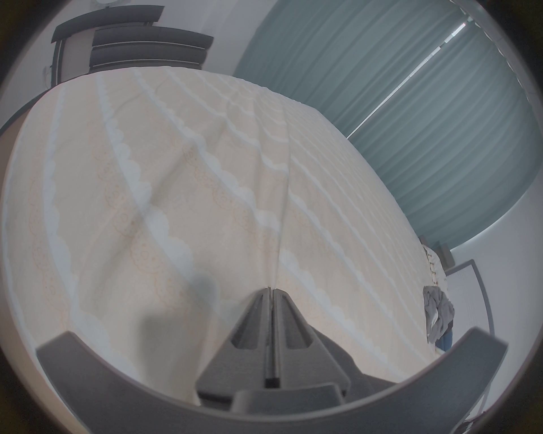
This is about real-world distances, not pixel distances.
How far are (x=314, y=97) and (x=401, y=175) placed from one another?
43.87 inches

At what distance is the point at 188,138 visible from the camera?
5.48 inches

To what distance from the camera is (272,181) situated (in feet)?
0.58

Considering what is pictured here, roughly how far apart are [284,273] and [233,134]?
0.627 ft

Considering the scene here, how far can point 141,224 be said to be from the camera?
8.2 cm

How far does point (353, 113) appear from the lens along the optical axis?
1055mm

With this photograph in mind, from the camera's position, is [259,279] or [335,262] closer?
[259,279]

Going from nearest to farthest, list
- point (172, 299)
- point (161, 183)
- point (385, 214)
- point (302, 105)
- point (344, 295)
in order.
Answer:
point (172, 299) → point (161, 183) → point (344, 295) → point (385, 214) → point (302, 105)

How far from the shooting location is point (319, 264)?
0.510 feet

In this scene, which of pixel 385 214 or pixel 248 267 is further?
pixel 385 214

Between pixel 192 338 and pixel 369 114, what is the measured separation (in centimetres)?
162.9

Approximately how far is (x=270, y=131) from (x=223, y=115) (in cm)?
9.2

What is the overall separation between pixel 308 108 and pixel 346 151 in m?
0.41

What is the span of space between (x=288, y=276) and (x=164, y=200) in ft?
0.40

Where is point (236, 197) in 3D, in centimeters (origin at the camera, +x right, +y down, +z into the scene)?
(-3.2, -1.9, 13.8)

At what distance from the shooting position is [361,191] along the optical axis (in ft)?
1.27

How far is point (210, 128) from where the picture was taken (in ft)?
0.55

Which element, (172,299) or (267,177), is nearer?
(172,299)

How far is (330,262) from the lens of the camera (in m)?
0.17

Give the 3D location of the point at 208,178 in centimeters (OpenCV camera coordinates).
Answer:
(-6.0, -3.7, 13.2)

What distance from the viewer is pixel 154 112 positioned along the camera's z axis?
133mm

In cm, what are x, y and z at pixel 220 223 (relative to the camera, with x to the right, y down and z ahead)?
(-4.1, 0.5, 11.7)

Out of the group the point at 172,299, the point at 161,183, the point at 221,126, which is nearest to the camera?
the point at 172,299
